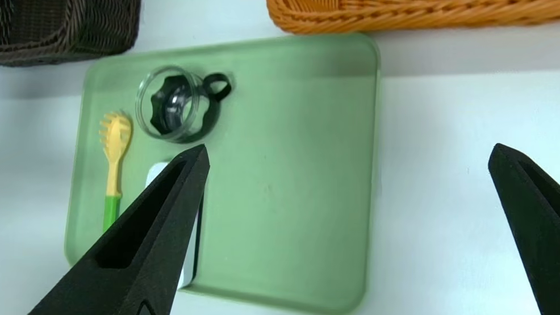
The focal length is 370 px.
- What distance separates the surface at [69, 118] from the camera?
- Roughly 527 millimeters
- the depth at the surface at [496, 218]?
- Roughly 283 millimeters
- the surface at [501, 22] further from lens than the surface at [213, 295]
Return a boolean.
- False
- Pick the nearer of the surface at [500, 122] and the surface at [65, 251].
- The surface at [500, 122]
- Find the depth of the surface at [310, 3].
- Roughly 330 millimeters
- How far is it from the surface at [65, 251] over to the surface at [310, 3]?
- Roughly 412 millimeters
